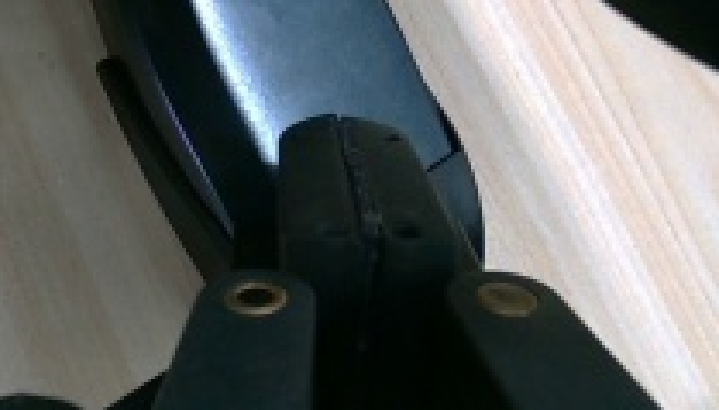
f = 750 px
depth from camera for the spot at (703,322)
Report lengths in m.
0.165 metres

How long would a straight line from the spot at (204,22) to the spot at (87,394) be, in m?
0.058 metres

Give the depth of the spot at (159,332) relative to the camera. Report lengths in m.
0.115 metres

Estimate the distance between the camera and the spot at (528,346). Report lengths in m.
0.055 metres

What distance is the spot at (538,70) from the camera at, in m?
0.162 metres

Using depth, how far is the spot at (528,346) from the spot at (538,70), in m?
0.117 metres

